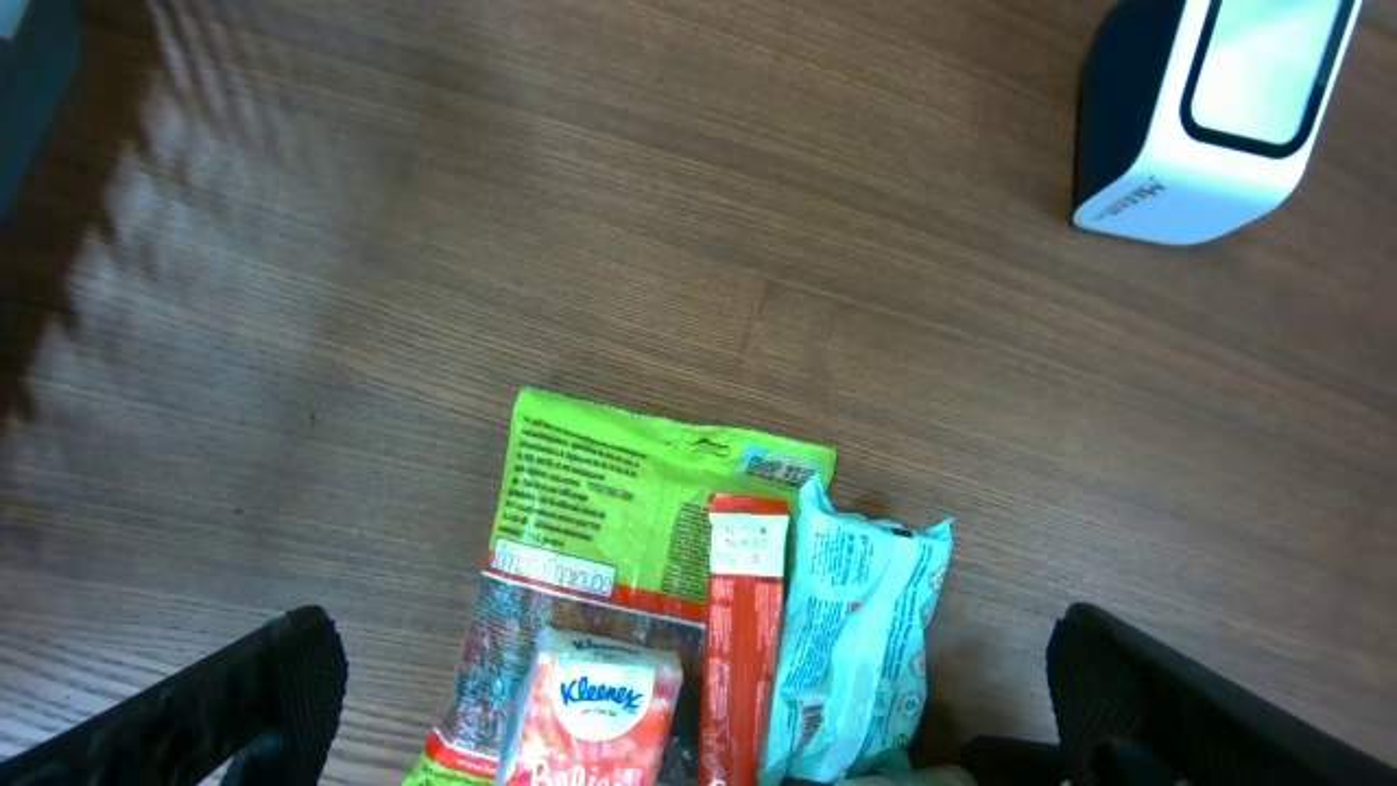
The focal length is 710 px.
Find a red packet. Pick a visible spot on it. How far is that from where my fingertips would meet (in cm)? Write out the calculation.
Where the fingertips would meet: at (692, 645), depth ≈ 9.5 cm
Red packet: at (749, 520), depth ≈ 28.9 cm
Ahead = object depth - fingertip depth = 28.9 - 9.5 = 19.4 cm
Right of the fingertips ≈ 2.1 cm
Down from the fingertips ≈ 1.8 cm
Distance = √(ahead² + right² + down²) = √(19.4² + 2.1² + 1.8²) = 19.6 cm
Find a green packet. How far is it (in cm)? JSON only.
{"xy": [614, 470], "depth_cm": 28.6}
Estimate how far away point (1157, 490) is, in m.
0.369
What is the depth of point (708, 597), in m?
0.283
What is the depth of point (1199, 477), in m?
0.376
